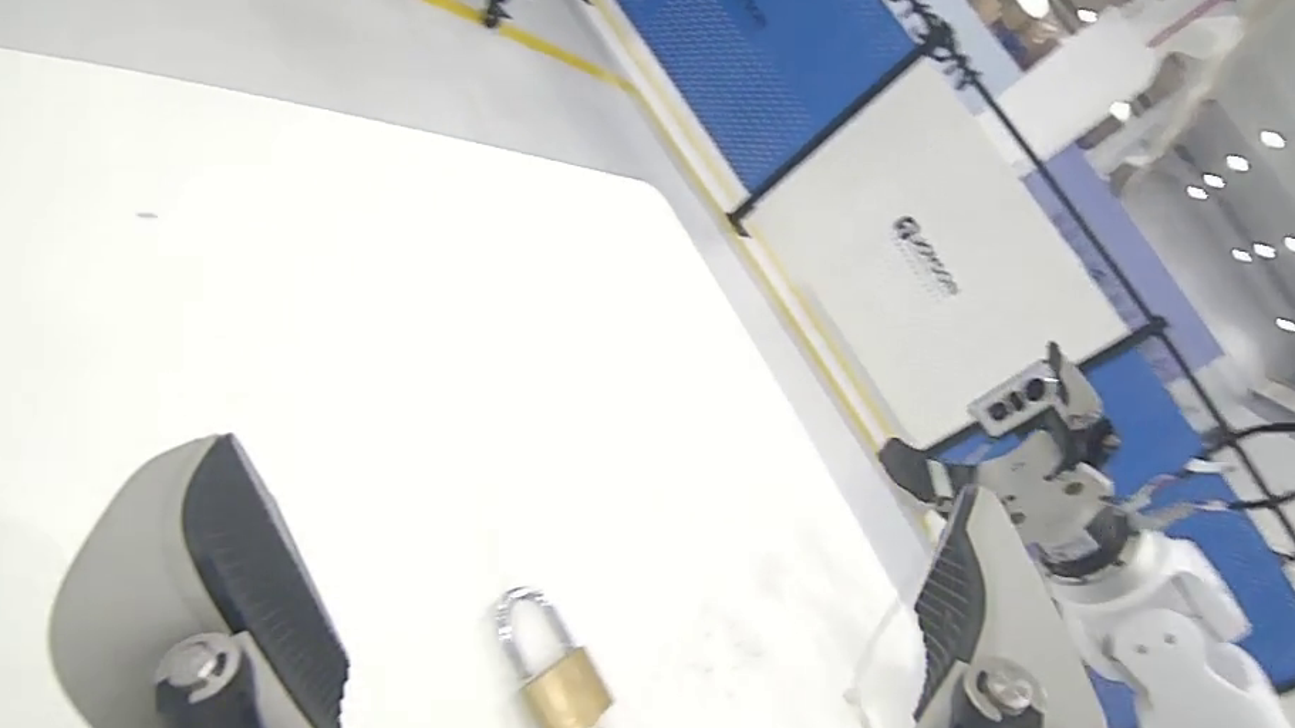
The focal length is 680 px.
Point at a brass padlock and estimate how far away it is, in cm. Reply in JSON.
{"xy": [566, 697], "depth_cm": 32.5}
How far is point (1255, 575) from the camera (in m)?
2.386
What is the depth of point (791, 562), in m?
0.582
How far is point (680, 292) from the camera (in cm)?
67.7
